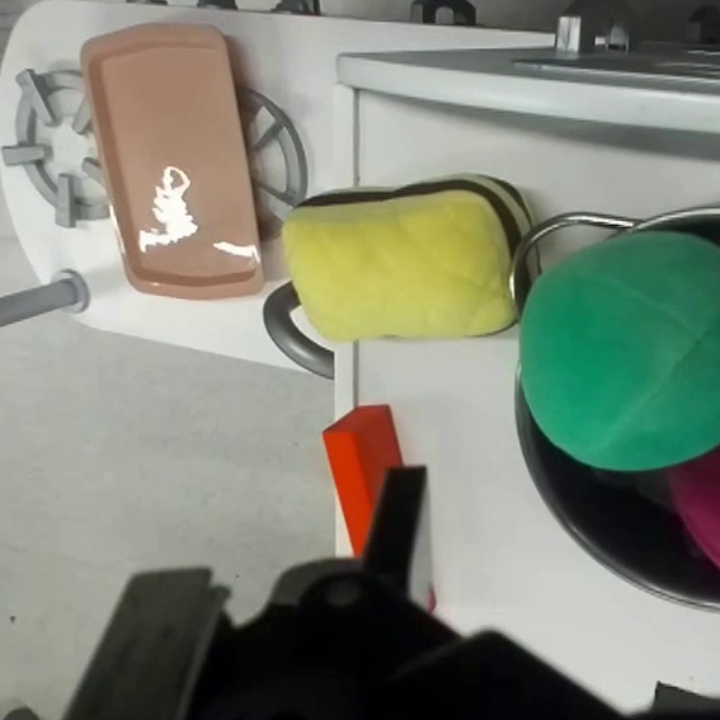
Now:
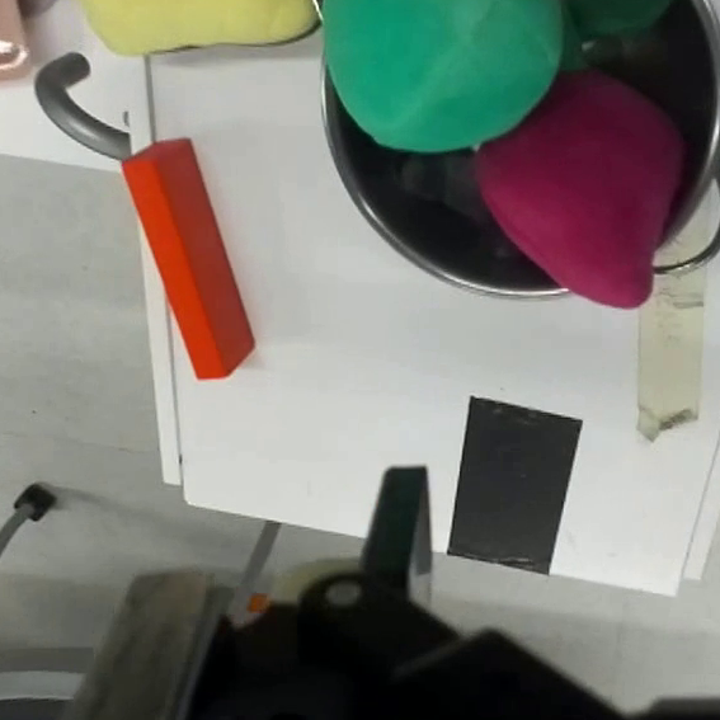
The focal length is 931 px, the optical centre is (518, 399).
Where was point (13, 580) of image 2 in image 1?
out of view
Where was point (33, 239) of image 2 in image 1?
[255, 416]
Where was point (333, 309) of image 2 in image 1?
[514, 577]
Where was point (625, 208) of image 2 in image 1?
out of view
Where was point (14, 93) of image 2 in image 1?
[248, 305]
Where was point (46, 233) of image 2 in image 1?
[266, 411]
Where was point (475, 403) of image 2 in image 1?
[662, 688]
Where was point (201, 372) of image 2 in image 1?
hidden
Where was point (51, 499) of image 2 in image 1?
hidden
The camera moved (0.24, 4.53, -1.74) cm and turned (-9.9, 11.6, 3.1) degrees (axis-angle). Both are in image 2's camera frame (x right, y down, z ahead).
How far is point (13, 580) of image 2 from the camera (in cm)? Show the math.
In image 1: out of view, so can't triangulate
Depth by eye ≈ 164.7 cm
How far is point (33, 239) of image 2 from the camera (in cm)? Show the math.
In image 1: (255, 416)
Lens distortion: small
Corrected for the turn = (255, 416) rotated by (9.9, -11.6, -3.1) degrees = (28, 269)
Shift in y = 269 − 239 = 30 px
Pixels from centre = 269 − 399 = -130 px
Depth = (focal length × move down − pixels from centre × move ahead) / shift = (931 × 4.53 − (-130) × (-1.74)) / 30 = (4217.43 − 226.2) / 30 = 3991.23 / 30 = 133.0 cm
